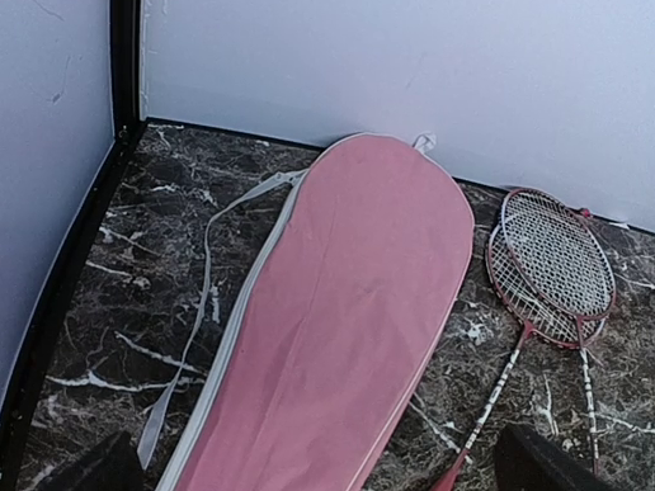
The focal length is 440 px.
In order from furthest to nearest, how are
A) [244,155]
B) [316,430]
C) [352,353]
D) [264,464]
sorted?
[244,155]
[352,353]
[316,430]
[264,464]

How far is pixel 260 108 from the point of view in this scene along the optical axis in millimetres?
551

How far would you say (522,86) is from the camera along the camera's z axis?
0.519 m

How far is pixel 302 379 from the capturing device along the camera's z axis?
34.9 cm

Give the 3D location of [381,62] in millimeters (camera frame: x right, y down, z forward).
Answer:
(68, -224, 502)

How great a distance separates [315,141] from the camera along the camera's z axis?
59.2cm

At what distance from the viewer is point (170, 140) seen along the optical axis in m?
0.505

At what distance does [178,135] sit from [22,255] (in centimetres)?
25.8

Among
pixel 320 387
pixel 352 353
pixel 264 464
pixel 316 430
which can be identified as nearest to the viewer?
pixel 264 464

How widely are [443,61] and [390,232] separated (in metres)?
0.228

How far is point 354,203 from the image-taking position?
48.9cm

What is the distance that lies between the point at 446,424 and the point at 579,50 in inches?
19.15

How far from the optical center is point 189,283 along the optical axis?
0.386 meters

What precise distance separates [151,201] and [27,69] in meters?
0.198

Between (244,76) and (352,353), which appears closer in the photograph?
(352,353)

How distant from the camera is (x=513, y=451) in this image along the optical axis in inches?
3.60

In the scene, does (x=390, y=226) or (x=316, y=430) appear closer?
(x=316, y=430)

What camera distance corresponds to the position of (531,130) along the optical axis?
570 millimetres

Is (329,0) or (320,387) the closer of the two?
(320,387)

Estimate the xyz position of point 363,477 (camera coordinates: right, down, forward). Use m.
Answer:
(0.030, 0.182, 0.309)

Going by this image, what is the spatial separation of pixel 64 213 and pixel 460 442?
1.493 feet

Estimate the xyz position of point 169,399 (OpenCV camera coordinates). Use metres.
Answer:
(-0.123, 0.122, 0.314)

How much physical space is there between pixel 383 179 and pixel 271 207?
146 mm
